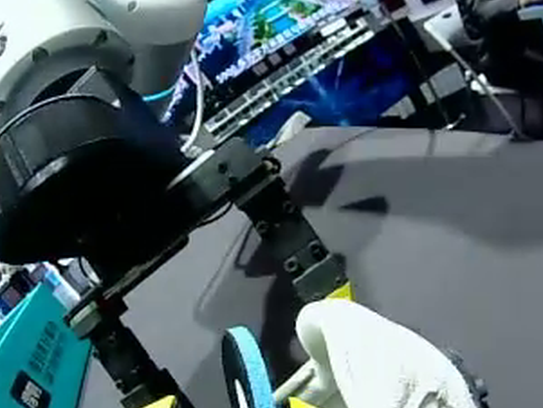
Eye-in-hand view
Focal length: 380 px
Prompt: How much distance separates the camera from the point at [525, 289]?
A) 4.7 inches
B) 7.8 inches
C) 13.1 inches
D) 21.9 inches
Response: B

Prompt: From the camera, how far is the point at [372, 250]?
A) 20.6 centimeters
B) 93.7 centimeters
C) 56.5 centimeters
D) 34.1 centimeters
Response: D

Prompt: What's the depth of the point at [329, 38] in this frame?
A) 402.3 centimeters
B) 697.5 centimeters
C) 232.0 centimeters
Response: C

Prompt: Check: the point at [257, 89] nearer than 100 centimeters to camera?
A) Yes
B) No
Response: B

